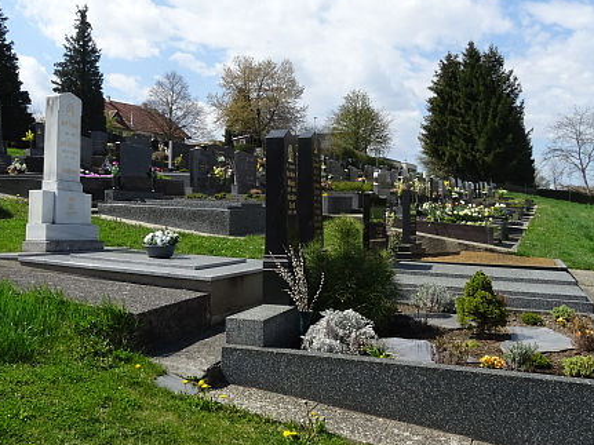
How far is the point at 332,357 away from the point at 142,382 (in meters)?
1.53

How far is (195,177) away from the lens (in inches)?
886

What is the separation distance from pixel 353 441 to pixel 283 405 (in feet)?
2.45

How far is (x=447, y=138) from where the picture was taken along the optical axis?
45.6m

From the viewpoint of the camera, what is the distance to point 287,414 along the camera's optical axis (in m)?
4.38

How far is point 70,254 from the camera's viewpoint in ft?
31.9

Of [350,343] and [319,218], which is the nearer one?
[350,343]

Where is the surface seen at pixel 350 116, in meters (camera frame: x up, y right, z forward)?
(10.72, 5.35, 57.31)

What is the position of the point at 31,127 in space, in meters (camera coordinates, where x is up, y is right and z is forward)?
(6.79, -19.04, 38.84)

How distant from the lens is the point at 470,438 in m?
4.23

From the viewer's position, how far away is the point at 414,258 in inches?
514

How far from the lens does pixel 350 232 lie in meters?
7.09

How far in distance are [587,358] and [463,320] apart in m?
1.69

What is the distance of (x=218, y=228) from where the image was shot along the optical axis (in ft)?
45.6

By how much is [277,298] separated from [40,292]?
8.30 ft

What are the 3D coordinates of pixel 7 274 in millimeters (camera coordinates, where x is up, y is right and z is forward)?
(-708, -3890, 7351)

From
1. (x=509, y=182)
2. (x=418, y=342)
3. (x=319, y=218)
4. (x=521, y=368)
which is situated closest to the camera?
(x=521, y=368)

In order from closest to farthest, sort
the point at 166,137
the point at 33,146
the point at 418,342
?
1. the point at 418,342
2. the point at 33,146
3. the point at 166,137

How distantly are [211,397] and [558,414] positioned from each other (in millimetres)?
2475

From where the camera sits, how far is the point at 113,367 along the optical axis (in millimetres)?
4707

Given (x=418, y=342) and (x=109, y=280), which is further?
(x=109, y=280)

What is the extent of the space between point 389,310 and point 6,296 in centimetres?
398

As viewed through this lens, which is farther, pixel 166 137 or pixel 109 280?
pixel 166 137
